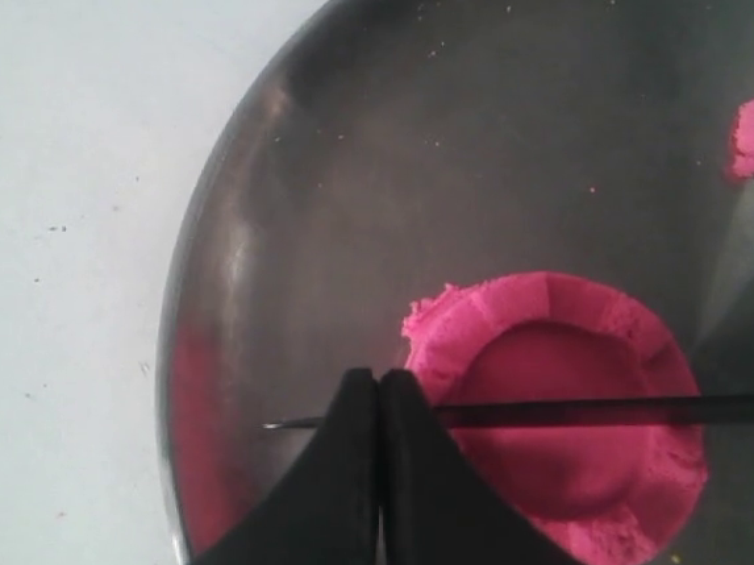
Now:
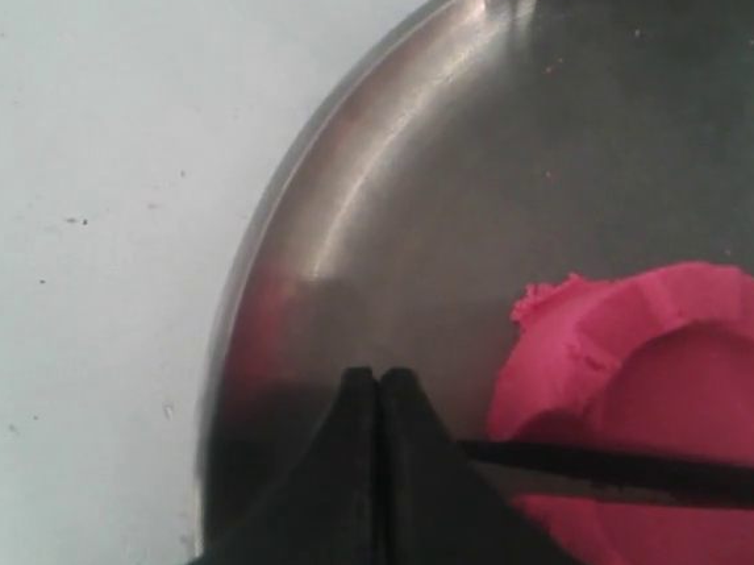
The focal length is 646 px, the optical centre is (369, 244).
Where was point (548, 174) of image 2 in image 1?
[436, 146]
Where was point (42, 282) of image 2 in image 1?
[37, 280]
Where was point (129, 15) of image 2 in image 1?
[84, 50]
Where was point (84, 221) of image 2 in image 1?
[63, 228]
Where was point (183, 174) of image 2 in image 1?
[140, 180]
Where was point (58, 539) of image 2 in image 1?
[70, 474]
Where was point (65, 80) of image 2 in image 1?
[37, 114]
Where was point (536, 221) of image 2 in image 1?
[428, 187]
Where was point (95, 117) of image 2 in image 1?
[65, 141]
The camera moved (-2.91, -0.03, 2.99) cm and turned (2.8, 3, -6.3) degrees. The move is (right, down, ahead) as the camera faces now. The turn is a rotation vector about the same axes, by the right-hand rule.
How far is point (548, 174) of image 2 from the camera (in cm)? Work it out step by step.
In image 1: (436, 146)
Lens distortion: small
Without the rotation = (436, 146) rotated by (-2.8, -3, 6.3) degrees = (410, 184)
Shift in x = 410 - 548 = -138 px
Pixels from centre = 410 - 369 = 41 px
Depth = (focal length * move right - pixels from centre * move ahead) / shift = (646 * (-2.91) - 41 * 2.99) / (-138) = (-1879.86 - 122.59) / (-138) = -2002.45 / (-138) = 14.5 cm
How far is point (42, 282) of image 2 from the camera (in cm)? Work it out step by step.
In image 1: (37, 280)
Lens distortion: small
Without the rotation = (37, 280) rotated by (-2.8, -3, 6.3) degrees = (-12, 273)
Shift in x = -12 - 42 = -54 px
Pixels from centre = -12 - 369 = -381 px
Depth = (focal length * move right - pixels from centre * move ahead) / shift = (646 * (-2.91) - (-381) * 2.99) / (-54) = (-1879.86 - (-1139.19)) / (-54) = -740.67 / (-54) = 13.7 cm
